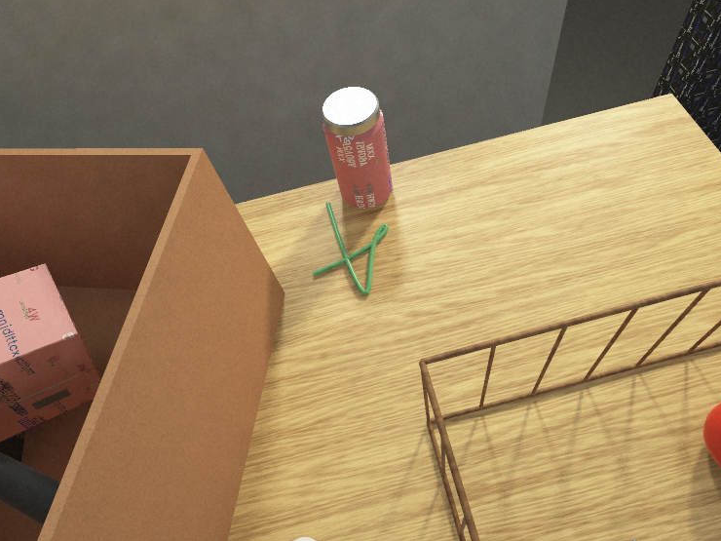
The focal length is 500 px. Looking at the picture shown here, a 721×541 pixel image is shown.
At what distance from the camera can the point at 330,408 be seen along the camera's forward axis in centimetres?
47.9

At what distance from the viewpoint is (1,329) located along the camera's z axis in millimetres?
354

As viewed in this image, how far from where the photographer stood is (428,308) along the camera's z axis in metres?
0.519

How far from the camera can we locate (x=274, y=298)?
52.1 centimetres

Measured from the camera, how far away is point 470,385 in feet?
1.546

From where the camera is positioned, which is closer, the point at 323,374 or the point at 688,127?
the point at 323,374

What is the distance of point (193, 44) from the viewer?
775 mm

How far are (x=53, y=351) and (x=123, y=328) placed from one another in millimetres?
113

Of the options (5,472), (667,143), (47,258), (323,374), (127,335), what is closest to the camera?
(127,335)

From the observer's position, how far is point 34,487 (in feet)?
1.076

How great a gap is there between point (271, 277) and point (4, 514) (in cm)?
32.5

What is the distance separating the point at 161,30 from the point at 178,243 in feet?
1.814

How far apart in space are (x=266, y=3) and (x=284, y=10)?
0.094 feet

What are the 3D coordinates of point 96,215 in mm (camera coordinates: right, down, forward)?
(-234, -48, 453)

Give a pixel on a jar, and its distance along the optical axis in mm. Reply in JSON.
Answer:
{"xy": [358, 146], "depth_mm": 506}

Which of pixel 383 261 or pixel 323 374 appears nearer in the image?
pixel 323 374

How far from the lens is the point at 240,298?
1.442 ft

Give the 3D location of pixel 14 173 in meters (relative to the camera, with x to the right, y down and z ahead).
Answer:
(-0.280, -0.078, 0.415)
